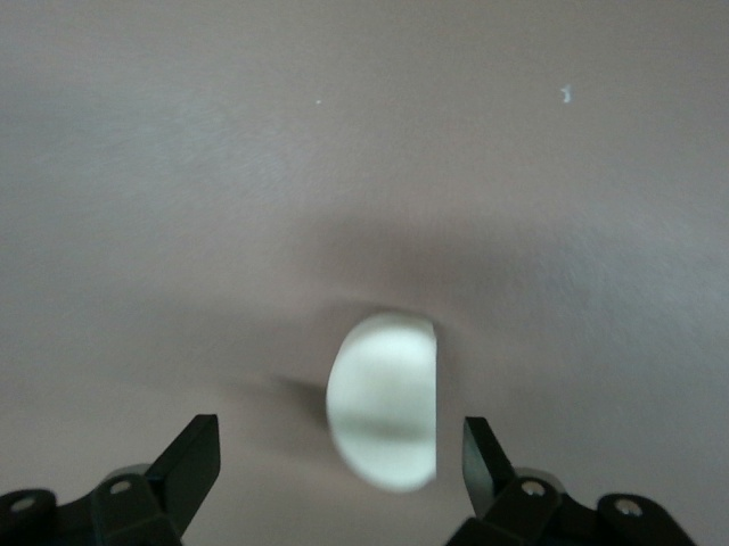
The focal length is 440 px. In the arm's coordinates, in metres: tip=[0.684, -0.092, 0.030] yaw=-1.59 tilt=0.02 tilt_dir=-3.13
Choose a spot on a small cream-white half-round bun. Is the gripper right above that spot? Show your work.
Small cream-white half-round bun: pixel (384, 400)
Spot straight below the gripper: (341, 437)
Offset right in the picture ≈ 0.017 m
Offset up in the picture ≈ 0.014 m
Picture right, in the arm's axes = (cos(yaw), sin(yaw)) = (cos(-1.59), sin(-1.59)) = (-0.019, -1.000)
Picture up, in the arm's axes = (-sin(yaw), cos(yaw)) = (1.000, -0.019)
Move = offset right · picture right + offset up · picture up = 0.017 · (-0.019, -1.000) + 0.014 · (1.000, -0.019) = (0.014, -0.017) m
Target = tip + move = (0.684, -0.092) + (0.014, -0.017) = (0.698, -0.109) m
Distance to move = √(0.014² + (-0.017)²) = 0.022 m
Lined up (within 0.02 m)? 0.022 ≥ 0.02, so no
